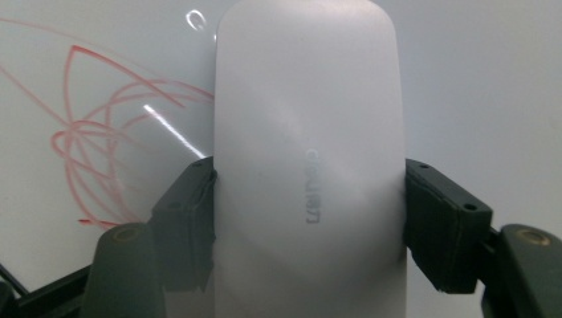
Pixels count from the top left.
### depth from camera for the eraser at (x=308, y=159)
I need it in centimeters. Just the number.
8.5

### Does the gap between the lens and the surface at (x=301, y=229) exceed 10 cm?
No.

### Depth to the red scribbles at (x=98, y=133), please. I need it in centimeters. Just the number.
11.8

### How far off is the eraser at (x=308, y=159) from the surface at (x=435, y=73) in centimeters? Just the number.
8.3

